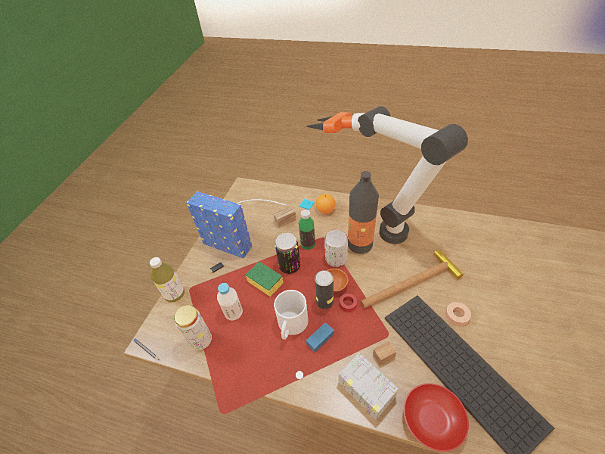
**What's the camera's distance to the can @ (x=324, y=289)?**
Approximately 0.992m.

**depth check: the block @ (x=384, y=352) vs the hammer @ (x=415, y=279), which is farther**
The hammer.

**Quick one: depth of the surface at (x=54, y=382)?**
Approximately 1.861m.

